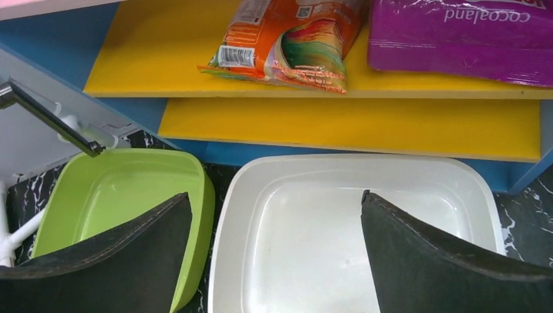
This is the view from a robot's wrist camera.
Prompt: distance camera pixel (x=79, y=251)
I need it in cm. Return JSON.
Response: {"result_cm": 8.2}

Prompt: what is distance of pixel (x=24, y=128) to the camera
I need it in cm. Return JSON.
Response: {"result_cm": 70.0}

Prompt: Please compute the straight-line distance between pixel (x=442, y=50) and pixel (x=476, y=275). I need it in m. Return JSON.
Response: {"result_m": 0.189}

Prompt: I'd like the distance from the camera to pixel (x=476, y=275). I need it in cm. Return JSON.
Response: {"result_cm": 6.2}

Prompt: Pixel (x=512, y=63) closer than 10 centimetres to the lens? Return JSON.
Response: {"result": false}

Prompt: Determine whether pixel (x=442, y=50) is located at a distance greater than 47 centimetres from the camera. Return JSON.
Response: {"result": false}

